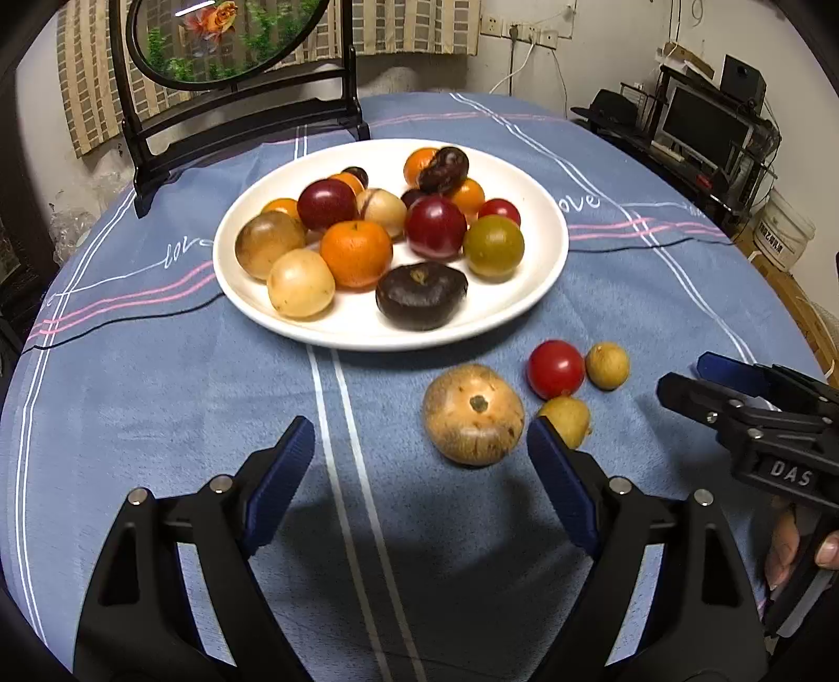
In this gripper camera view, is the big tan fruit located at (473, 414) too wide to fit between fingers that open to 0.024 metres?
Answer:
Yes
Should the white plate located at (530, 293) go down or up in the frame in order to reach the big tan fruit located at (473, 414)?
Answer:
Down
